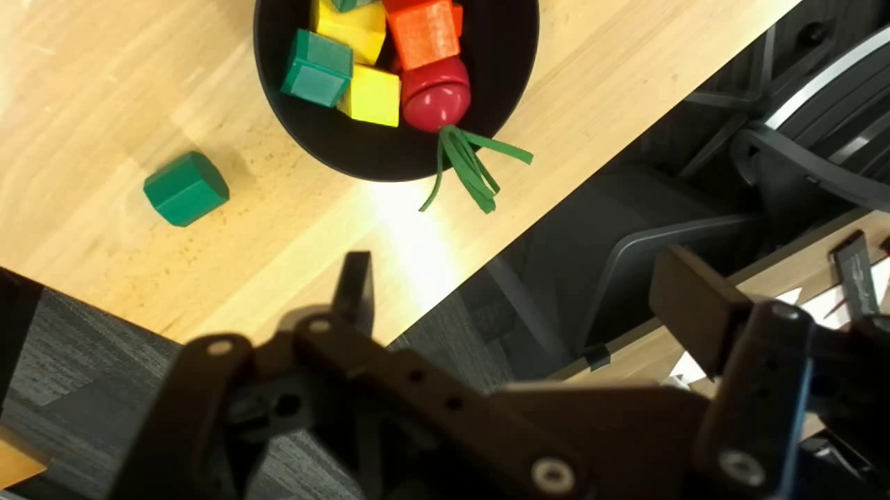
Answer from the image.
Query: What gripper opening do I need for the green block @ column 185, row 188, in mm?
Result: 48 millimetres.
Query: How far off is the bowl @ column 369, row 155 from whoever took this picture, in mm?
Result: 346 millimetres.
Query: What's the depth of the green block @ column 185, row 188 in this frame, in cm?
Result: 33.5 centimetres.
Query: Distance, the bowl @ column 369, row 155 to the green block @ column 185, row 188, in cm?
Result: 12.2 centimetres.
